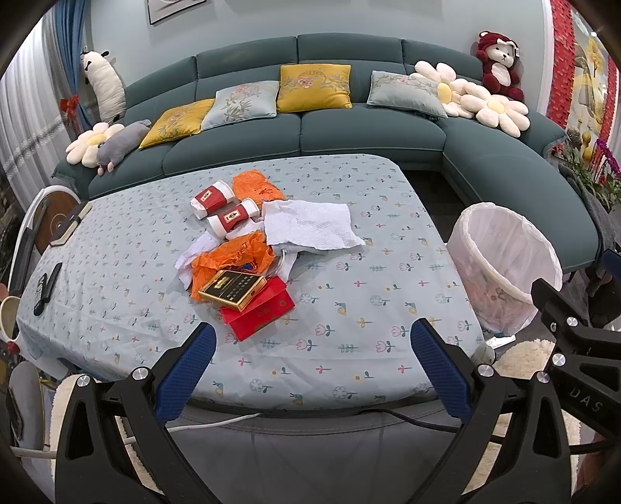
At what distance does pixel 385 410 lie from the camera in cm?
21.7

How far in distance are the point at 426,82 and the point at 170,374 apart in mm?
1586

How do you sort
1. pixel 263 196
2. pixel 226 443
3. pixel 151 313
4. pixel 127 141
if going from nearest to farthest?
pixel 226 443
pixel 151 313
pixel 263 196
pixel 127 141

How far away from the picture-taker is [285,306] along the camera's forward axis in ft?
1.018

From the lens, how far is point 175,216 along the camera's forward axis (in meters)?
0.495

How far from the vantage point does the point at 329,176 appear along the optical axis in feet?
1.799

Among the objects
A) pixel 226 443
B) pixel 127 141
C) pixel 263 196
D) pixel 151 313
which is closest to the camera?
pixel 226 443

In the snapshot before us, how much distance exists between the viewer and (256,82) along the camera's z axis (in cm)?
114.7

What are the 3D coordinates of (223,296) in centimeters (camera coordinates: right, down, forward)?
(-11.2, 5.8, 28.7)

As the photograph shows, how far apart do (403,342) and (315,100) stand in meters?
1.215

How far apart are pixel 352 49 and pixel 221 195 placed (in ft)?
4.768

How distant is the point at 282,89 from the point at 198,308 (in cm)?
130.4

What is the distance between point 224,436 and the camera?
0.199 meters

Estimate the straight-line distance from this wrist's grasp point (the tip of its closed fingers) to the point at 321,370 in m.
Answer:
0.164

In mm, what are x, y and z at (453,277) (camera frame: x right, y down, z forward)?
(222, 41, 325)

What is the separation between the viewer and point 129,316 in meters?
0.312

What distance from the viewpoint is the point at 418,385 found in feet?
0.757

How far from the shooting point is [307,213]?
15.86 inches

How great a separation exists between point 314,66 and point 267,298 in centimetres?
140.9

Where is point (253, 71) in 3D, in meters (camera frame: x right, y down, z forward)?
(-0.379, -1.182, 1.203)

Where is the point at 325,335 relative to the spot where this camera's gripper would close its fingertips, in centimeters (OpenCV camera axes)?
(1.8, 7.0, 15.7)

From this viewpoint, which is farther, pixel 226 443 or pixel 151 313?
pixel 151 313

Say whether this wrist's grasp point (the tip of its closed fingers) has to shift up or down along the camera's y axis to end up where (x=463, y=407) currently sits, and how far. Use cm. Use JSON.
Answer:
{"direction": "down", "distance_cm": 1.7}

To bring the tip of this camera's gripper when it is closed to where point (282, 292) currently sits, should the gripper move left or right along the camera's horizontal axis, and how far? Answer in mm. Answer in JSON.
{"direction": "left", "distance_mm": 38}

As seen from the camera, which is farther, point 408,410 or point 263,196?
point 263,196

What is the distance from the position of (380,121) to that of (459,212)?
2.078ft

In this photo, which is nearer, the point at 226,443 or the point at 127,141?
the point at 226,443
